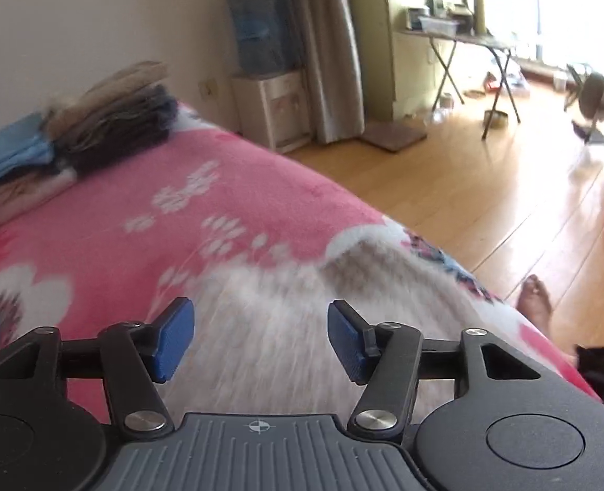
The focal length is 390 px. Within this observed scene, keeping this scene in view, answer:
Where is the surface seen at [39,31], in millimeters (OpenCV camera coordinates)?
(-931, -761, 1010)

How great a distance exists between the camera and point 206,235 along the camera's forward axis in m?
0.35

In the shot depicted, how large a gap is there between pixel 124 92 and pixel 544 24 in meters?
2.52

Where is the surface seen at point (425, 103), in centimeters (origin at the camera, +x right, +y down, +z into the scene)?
(60.6, -67.0, 173.0)

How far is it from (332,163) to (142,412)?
1432 mm

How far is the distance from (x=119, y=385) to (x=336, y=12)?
1.53 meters

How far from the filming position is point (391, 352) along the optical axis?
91 millimetres

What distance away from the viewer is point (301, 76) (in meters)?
1.48

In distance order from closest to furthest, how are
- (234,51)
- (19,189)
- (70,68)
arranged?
(19,189)
(70,68)
(234,51)

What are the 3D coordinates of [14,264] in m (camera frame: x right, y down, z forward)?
(-0.347, 0.030, 0.382)

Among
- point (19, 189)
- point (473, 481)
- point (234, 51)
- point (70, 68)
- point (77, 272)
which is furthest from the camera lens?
point (234, 51)

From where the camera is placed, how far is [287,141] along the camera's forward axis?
160.9 cm

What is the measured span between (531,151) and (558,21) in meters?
1.25

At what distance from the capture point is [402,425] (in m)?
0.07

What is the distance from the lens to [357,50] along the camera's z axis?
1555mm

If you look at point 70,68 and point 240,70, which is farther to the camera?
point 240,70

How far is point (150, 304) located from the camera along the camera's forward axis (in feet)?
0.98

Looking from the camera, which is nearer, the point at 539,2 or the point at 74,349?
the point at 74,349

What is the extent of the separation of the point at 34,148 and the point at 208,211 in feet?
1.08

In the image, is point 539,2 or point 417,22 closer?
point 417,22

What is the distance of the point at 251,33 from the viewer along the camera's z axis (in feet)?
4.43

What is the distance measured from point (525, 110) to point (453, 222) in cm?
114.6

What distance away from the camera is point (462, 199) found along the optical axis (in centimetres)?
120.0
